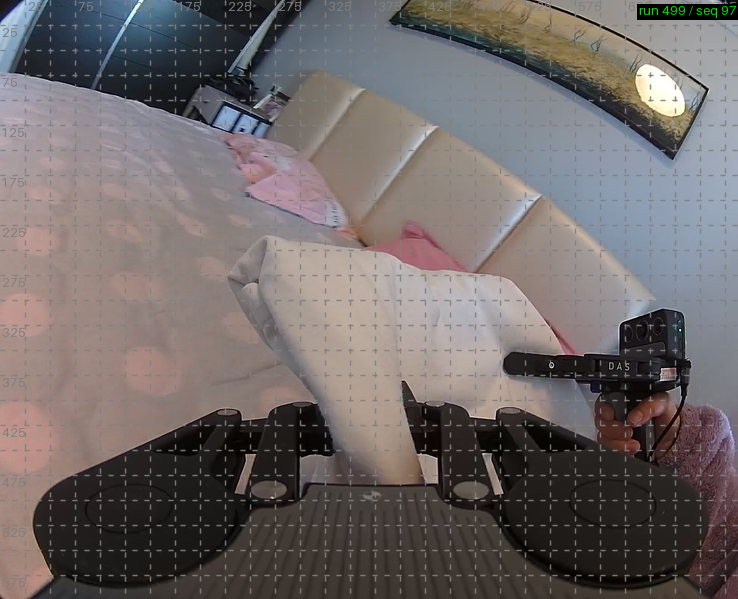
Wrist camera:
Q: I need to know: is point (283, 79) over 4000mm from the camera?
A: nope
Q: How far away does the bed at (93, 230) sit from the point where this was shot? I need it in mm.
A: approximately 370mm
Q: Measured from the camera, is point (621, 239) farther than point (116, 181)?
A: yep
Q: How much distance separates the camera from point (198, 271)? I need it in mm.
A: approximately 483mm
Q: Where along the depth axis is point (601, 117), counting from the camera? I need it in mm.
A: approximately 773mm
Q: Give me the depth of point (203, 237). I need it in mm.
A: approximately 565mm
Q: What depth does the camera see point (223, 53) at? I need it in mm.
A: approximately 1551mm
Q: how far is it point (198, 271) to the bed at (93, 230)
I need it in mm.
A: approximately 188mm
